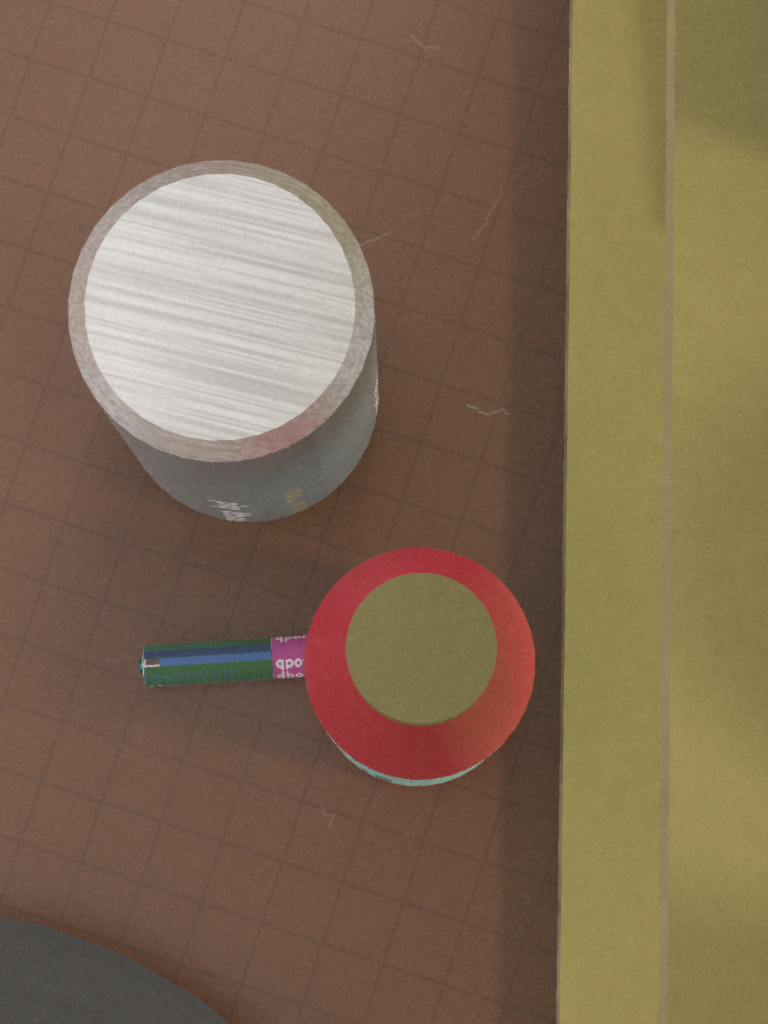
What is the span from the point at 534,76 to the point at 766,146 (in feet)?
0.966

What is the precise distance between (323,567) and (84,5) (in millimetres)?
162

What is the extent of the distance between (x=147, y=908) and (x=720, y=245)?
0.321 metres

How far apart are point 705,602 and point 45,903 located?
31.5 cm

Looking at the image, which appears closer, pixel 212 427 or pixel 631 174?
pixel 212 427

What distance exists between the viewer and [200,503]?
0.663 m

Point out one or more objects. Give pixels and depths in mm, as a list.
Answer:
- can (230, 337): 573 mm

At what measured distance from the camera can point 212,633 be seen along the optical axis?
2.258 feet

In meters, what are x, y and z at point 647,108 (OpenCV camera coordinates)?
(0.068, -0.104, 0.690)

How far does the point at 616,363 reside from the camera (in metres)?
0.682

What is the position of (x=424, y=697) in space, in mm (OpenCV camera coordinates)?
(8, 37, 531)

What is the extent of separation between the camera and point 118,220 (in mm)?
576

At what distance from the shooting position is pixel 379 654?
0.532 m

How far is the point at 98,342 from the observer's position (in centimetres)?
57.3

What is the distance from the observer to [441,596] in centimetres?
53.3

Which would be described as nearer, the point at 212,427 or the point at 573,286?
the point at 212,427

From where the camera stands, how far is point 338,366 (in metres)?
0.572
